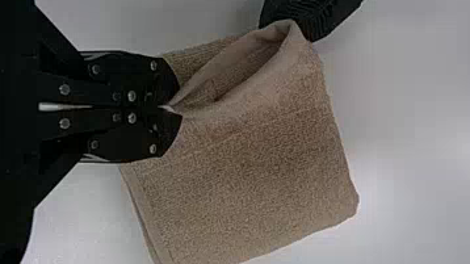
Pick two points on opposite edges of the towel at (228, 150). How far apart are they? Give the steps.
True span ≈ 17.8 cm
Edge pixels: (125, 180), (333, 121)
Span in the image = √((333 − 125)² + (180 − 121)²) = 216 px
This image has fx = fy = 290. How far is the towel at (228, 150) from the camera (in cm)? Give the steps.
Depth = focal length × true span ÷ span in the image = 290 × 17.8 ÷ 216 = 23.9 cm
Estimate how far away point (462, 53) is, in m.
0.333
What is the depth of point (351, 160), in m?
0.318
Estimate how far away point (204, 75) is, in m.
0.205
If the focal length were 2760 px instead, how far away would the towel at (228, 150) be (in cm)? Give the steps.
Depth = focal length × true span ÷ span in the image = 2760 × 17.8 ÷ 216 = 227.4 cm
